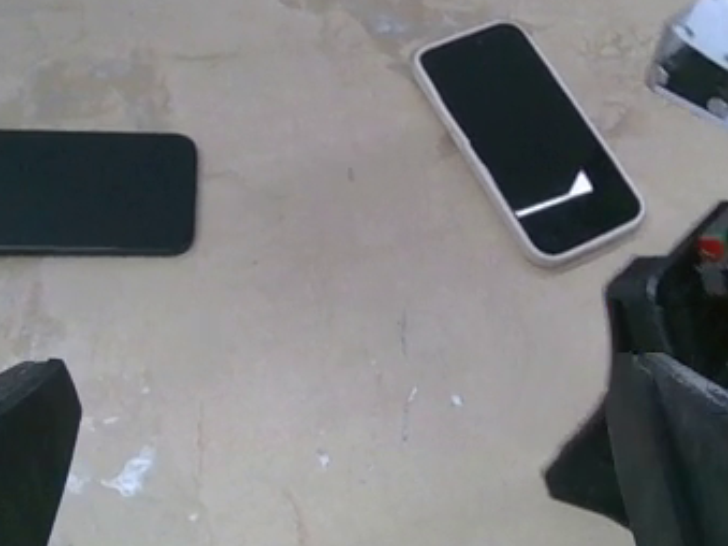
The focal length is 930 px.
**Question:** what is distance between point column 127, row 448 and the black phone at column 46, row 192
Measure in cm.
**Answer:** 14.0 centimetres.

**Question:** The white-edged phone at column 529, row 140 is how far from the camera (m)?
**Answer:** 0.512 metres.

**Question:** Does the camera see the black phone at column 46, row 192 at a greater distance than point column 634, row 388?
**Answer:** Yes.

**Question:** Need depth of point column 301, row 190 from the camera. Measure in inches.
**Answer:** 19.6 inches.

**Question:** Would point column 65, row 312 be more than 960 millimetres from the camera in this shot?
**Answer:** No.

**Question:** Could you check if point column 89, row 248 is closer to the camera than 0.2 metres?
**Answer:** No.

